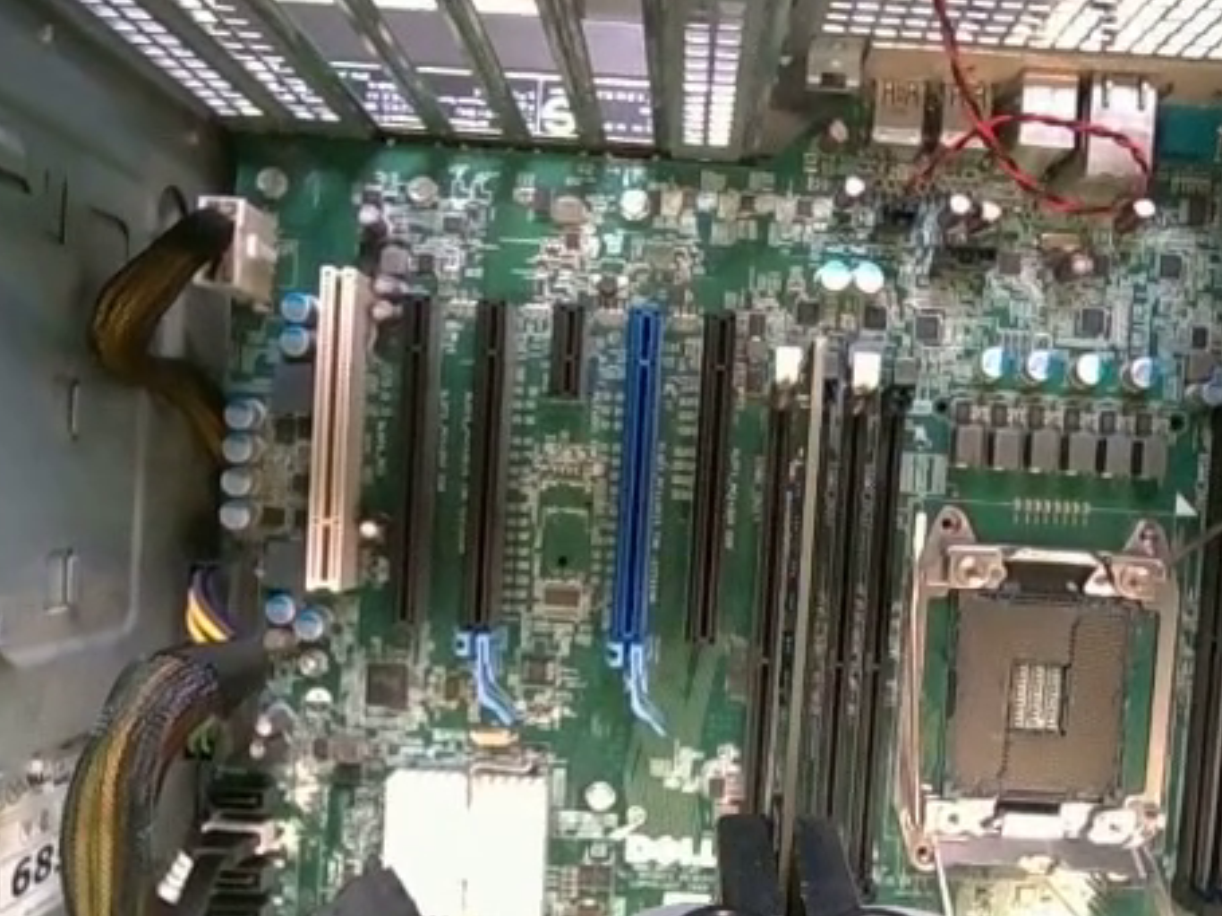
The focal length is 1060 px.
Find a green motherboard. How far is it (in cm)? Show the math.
Position in the image: (683, 401)
Opposite edges: (236, 499), (1171, 552)
Apparent size = sqrt((1171 - 236)^2 + (552 - 499)^2) = 937 px
Physical size: about 25.8 cm
Distance = focal length * physical size / apparent size = 1060 * 25.8 / 937 = 29.2 cm
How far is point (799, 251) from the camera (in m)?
0.290
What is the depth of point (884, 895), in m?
0.294
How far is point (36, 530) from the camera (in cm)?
22.2
